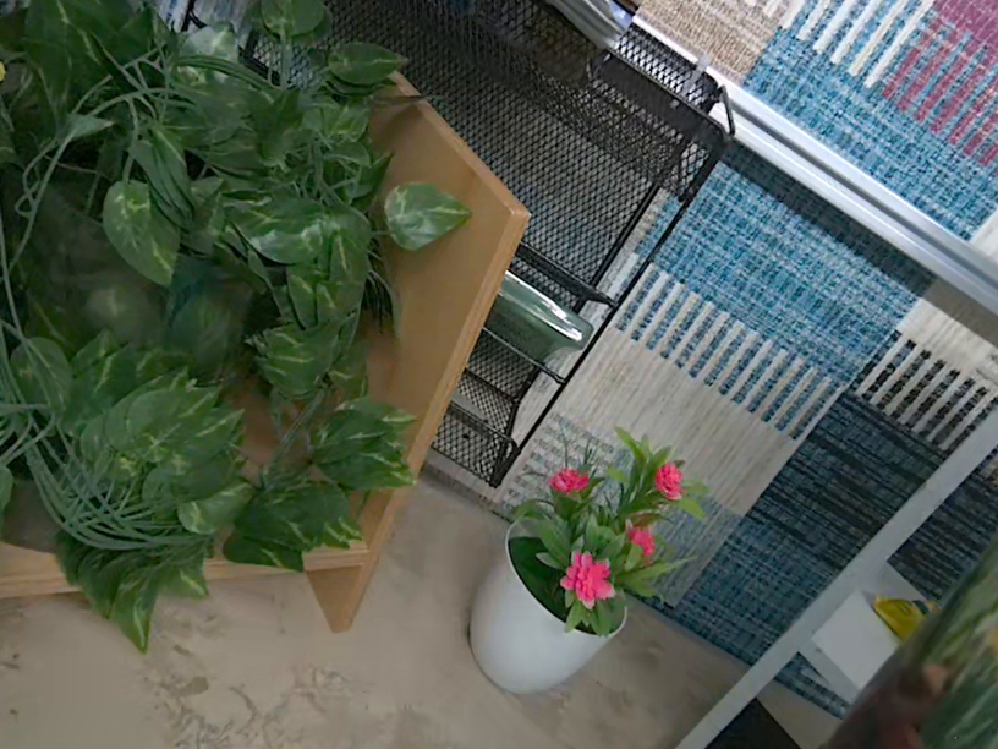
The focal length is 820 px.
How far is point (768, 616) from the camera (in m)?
0.777
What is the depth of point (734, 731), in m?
0.660
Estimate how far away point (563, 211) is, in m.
0.668
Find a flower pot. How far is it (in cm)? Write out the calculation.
Location: (530, 651)
Edge pixels: (479, 584), (571, 677)
Size in pixels = √((571 - 479)² + (677 - 584)²) = 131 px
Actual size ≈ 8.6 cm
Depth = focal length × actual size / size in pixels = 820 × 8.6 / 131 = 53.8 cm
